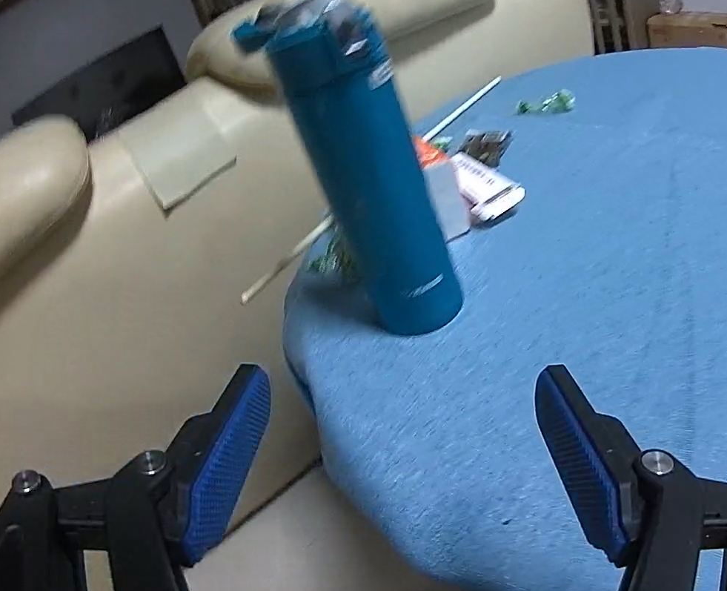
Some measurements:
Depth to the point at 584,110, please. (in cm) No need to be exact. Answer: roughly 50 cm
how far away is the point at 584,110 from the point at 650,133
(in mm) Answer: roughly 116 mm
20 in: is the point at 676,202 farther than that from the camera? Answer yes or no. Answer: no
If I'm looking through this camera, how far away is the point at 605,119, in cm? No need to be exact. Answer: roughly 46 cm
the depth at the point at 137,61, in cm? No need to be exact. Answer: roughly 341 cm
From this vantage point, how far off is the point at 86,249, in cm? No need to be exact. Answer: roughly 44 cm
